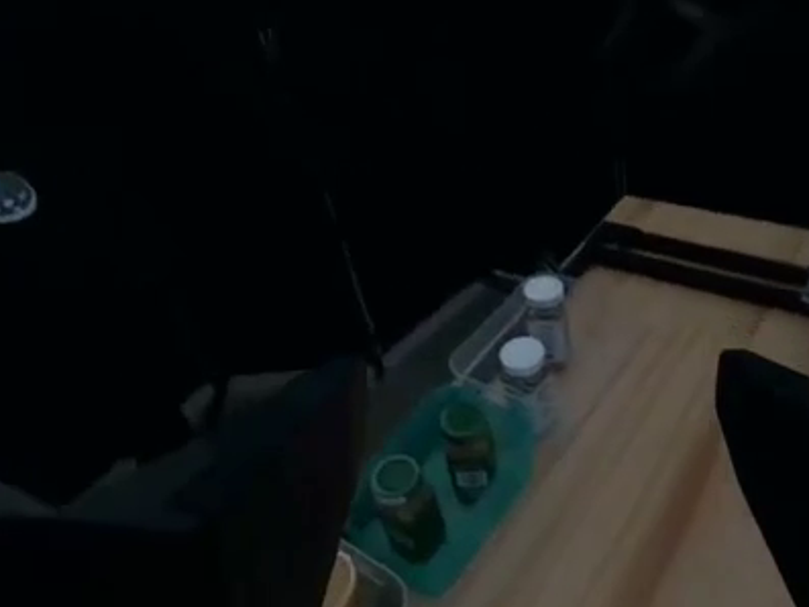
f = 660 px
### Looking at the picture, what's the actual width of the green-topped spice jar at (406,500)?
Roughly 5.0 cm.

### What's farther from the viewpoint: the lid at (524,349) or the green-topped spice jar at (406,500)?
The lid sits farther back.

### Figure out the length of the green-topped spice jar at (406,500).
Somewhere around 10.0 cm.

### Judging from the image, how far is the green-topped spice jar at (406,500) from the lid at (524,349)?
I get 18.9 cm.

